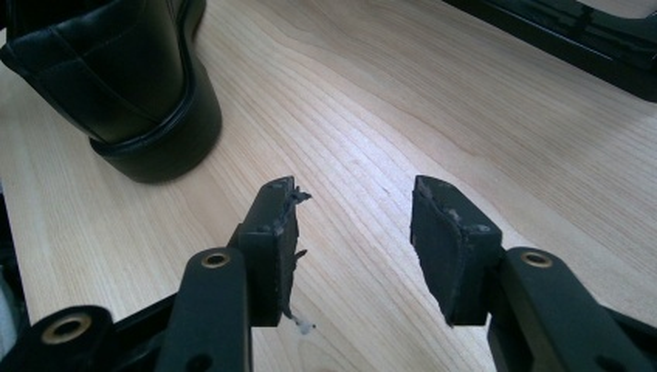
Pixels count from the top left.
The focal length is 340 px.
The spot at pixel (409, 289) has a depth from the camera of 15.7 cm.
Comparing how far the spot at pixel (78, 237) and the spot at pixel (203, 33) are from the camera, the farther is the spot at pixel (203, 33).
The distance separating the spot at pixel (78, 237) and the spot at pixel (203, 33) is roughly 18.6 cm.
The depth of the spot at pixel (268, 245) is 7.2 cm.
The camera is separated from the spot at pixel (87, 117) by 17.4 cm.
